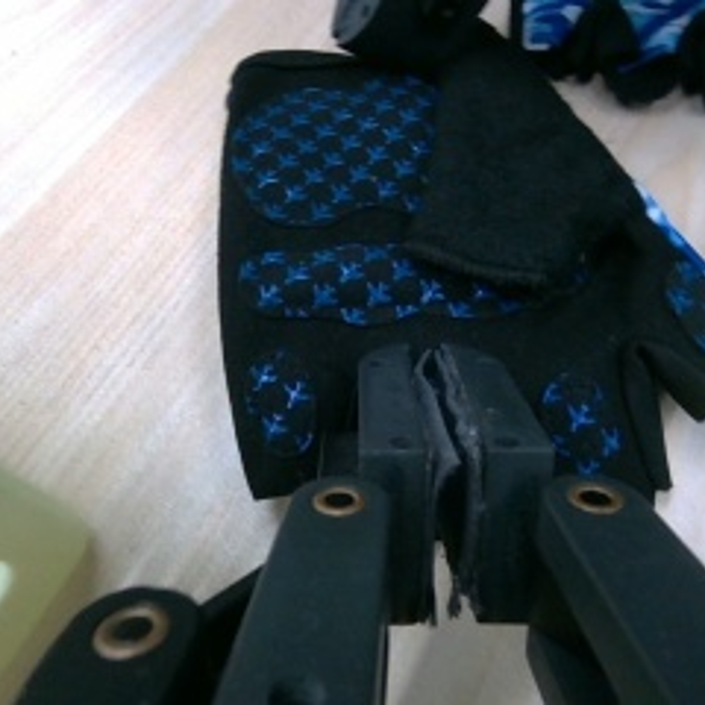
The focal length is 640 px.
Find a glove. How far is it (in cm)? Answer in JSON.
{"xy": [377, 154], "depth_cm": 13.0}
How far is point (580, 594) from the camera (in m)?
0.06
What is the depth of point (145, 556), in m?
0.11
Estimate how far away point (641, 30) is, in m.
0.15
